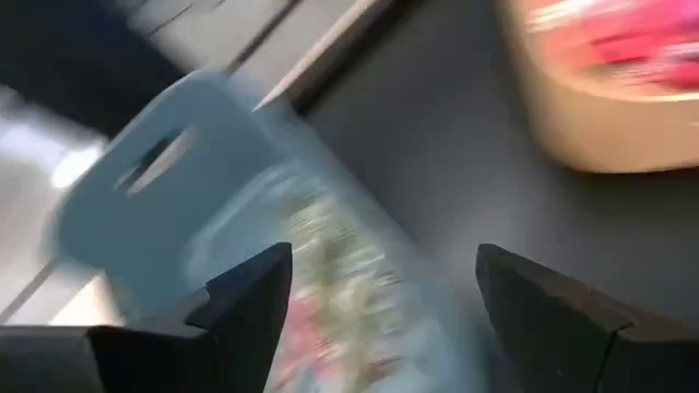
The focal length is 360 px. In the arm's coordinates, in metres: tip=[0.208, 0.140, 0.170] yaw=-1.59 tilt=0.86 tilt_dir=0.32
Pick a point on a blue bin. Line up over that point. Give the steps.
Blue bin: pixel (143, 187)
Spot straight below the gripper: (449, 320)
Error right in the picture ≈ -0.216 m
Error up in the picture ≈ 0.100 m
Picture right, in the arm's axes = (cos(yaw), sin(yaw)) = (cos(-1.59), sin(-1.59)) = (-0.019, -1.000)
Picture up, in the arm's axes = (-sin(yaw), cos(yaw)) = (1.000, -0.019)
Move = error right × picture right + error up × picture up = -0.216 × (-0.019, -1.000) + 0.100 × (1.000, -0.019) = (0.104, 0.214) m
Target = tip + move = (0.208, 0.140) + (0.104, 0.214) = (0.312, 0.354) m
Distance to move = √(0.104² + 0.214²) = 0.238 m
Lined up before moving (within 0.02 m)? 0.238 ≥ 0.02, so no
